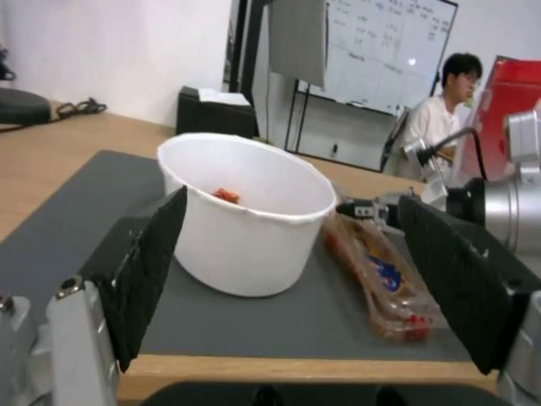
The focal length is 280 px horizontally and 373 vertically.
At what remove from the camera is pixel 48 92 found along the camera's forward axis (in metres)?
0.730

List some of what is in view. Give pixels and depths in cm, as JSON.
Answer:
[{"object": "bowl", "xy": [248, 214], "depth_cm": 26.2}]

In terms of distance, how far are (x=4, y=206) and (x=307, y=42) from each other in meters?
1.668

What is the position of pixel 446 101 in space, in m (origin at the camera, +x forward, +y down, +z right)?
(2.043, -0.583, 1.327)

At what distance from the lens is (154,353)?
0.806 feet

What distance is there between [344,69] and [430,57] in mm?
950

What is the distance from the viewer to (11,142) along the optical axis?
469 millimetres

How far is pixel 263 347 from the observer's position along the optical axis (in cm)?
27.5

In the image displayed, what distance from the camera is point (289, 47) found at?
1806mm

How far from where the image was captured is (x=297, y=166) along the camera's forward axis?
431 mm

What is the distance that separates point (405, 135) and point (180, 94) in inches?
73.83

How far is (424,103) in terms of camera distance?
2026 millimetres

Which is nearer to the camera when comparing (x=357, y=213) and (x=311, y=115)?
(x=357, y=213)

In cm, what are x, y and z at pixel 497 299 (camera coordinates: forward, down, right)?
(7.5, 2.0, 6.3)

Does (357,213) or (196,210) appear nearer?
(196,210)

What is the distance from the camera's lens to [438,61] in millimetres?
2889

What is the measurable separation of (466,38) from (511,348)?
373.5 centimetres

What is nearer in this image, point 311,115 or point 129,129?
point 129,129
